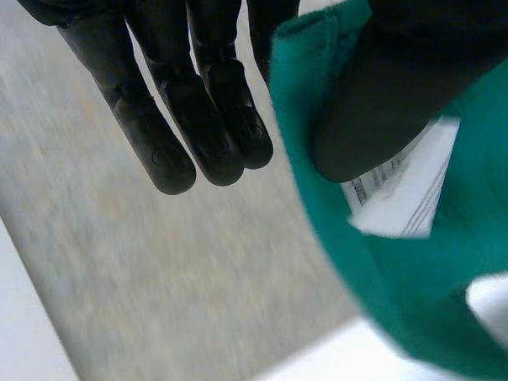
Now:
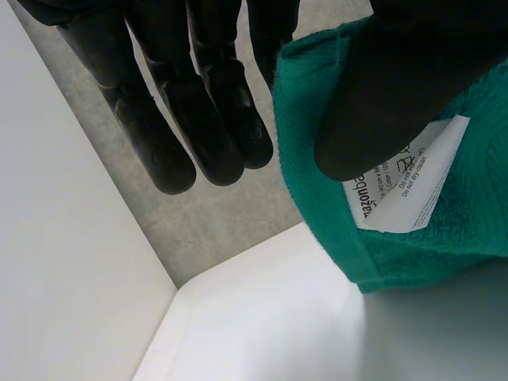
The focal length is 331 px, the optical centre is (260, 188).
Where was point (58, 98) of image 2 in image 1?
[6, 247]
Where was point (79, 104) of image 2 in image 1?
[30, 250]
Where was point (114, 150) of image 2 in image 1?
[64, 299]
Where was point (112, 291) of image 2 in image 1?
out of view
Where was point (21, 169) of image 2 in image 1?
out of view
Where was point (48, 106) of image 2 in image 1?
out of view
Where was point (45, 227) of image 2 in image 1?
out of view
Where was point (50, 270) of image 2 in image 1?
out of view
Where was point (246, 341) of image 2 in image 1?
out of view
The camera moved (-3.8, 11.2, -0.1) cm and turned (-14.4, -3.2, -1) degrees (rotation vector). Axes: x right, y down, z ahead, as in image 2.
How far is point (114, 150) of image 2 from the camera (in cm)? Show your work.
In image 1: (64, 299)
Lens distortion: small
Without the rotation = (64, 299) rotated by (14.4, 3.2, 1) degrees = (96, 207)
Shift in y = 207 - 150 = 57 px
Pixels from centre = 207 - 188 = 19 px
Depth = (focal length * move down - pixels from centre * move ahead) / shift = (331 * 11.2 - 19 * (-0.1)) / 57 = (3707.2 - (-1.9)) / 57 = 3709.1 / 57 = 65.1 cm
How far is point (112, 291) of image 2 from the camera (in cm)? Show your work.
In image 1: out of view, so can't triangulate
Estimated depth ~ 47.1 cm
